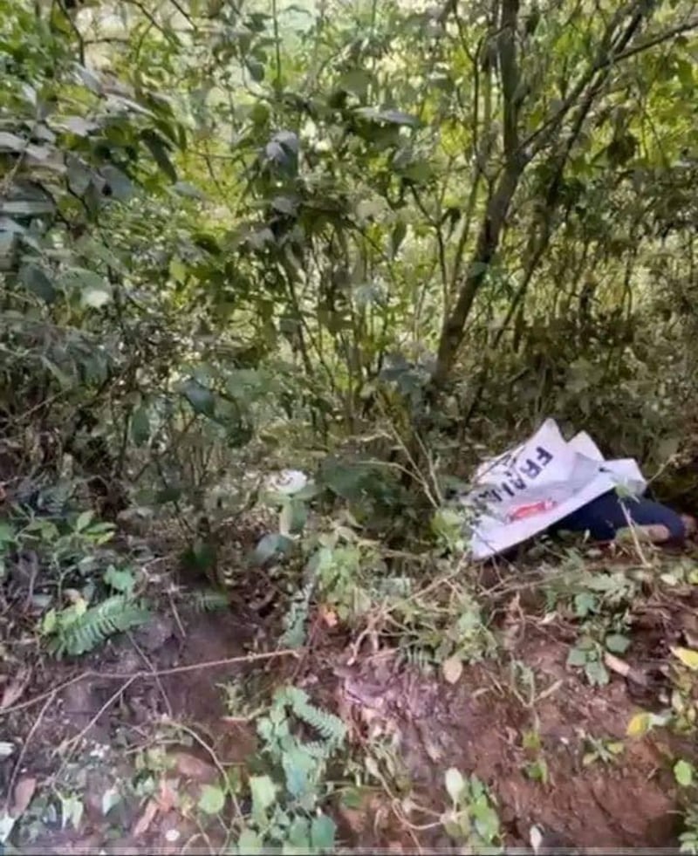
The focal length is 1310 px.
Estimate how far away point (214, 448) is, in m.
5.022
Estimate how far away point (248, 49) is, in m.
5.074
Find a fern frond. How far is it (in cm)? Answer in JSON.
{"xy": [98, 626], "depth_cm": 444.1}
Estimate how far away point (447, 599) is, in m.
4.524
